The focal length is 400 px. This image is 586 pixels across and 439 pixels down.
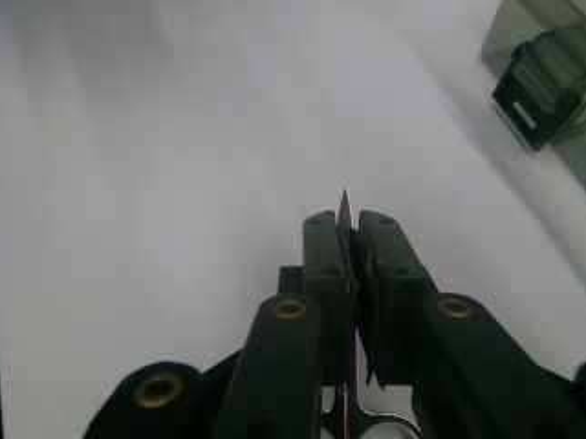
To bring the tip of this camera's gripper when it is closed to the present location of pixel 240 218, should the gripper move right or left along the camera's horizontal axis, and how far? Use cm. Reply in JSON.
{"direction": "left", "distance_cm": 3.2}

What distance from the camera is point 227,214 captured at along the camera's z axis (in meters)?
0.135

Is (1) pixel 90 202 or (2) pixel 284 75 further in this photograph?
(2) pixel 284 75

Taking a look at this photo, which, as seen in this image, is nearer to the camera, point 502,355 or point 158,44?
point 502,355

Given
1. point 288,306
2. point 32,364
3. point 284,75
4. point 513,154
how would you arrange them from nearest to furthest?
point 288,306 < point 32,364 < point 513,154 < point 284,75

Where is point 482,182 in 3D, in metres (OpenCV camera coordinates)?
(0.066, -0.013, 0.135)

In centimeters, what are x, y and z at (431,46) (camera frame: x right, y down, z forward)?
(5.8, -7.2, 16.3)

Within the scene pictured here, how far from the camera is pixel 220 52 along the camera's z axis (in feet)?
0.550

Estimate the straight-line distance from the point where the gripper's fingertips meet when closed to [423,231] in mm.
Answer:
33

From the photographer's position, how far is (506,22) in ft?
0.449

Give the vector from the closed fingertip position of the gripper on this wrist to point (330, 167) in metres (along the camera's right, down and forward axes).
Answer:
(-0.001, -0.025, 0.029)

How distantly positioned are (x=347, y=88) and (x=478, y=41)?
62mm

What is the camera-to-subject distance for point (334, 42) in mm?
167

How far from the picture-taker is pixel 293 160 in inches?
5.63

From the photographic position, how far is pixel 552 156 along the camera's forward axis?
137 millimetres

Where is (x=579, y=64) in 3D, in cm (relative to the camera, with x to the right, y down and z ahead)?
(8.3, -4.5, 11.1)

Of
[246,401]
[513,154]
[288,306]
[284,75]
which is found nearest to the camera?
[246,401]

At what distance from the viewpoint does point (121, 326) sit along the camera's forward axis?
0.121 m

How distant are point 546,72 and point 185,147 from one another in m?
0.122

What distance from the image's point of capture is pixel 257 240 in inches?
5.13

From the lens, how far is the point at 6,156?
15.1 centimetres

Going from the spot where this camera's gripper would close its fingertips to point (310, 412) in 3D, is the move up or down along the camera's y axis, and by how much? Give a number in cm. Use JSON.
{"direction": "down", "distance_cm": 1.7}

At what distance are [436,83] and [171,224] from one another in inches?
4.49

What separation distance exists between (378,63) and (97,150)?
11.4 cm

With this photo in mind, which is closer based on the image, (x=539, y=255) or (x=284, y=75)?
(x=539, y=255)

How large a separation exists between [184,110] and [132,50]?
42 millimetres

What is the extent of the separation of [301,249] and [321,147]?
42 mm
